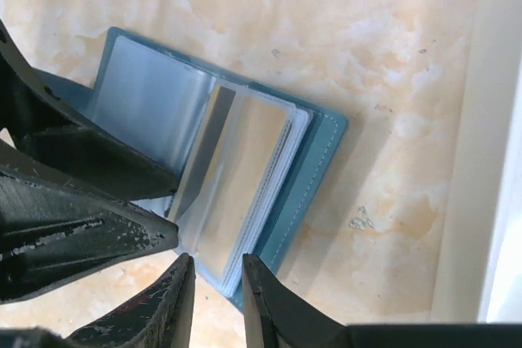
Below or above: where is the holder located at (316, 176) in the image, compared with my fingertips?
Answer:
Above
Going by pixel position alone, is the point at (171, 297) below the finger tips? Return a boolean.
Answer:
True
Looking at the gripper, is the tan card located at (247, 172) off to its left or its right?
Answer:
Right
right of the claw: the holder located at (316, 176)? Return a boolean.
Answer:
True
